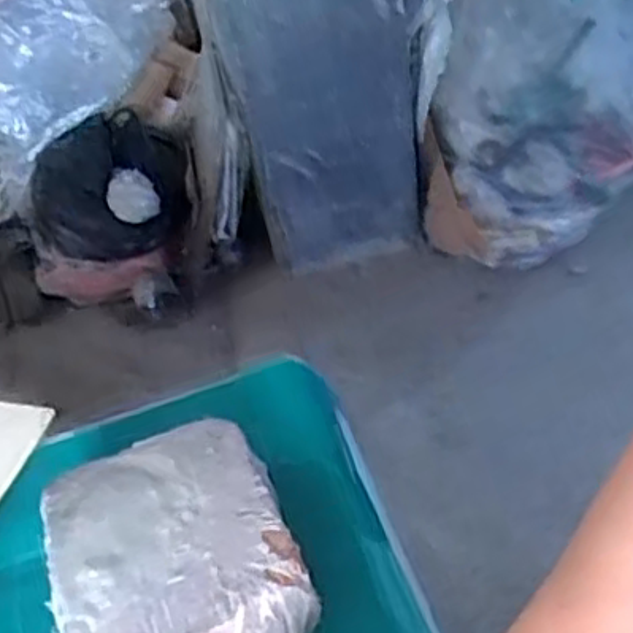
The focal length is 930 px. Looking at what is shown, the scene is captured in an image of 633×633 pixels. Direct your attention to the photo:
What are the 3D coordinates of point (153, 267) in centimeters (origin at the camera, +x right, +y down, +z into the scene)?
(-30.7, -9.3, 178.7)

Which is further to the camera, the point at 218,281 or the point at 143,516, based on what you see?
the point at 218,281

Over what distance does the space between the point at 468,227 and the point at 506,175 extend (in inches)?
7.07

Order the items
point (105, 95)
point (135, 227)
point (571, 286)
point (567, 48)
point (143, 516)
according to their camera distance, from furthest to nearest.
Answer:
point (105, 95), point (135, 227), point (571, 286), point (567, 48), point (143, 516)

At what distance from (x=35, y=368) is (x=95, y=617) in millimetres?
1466

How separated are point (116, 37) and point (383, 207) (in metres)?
0.710

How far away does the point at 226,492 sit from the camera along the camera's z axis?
0.492m

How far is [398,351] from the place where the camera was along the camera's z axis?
1.536m

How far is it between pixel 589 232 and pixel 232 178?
2.143 feet

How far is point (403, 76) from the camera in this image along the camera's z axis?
1570 mm

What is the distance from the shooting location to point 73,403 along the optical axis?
1.865 meters

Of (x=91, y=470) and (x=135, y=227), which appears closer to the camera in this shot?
(x=91, y=470)

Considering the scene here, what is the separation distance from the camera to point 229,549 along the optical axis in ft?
1.511

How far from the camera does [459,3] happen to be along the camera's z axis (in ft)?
5.035

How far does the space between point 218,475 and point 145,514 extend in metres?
0.042

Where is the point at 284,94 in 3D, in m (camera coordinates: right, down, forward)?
(-0.052, -0.372, 1.566)

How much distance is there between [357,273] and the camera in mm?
1704

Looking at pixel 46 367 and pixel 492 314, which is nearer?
pixel 492 314

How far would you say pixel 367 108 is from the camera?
1568mm

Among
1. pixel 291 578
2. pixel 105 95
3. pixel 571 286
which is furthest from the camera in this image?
pixel 105 95

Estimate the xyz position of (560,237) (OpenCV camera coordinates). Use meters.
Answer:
(0.428, -0.139, 1.602)

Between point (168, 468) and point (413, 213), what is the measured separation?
1186 mm

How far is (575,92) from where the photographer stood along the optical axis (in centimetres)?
144.5
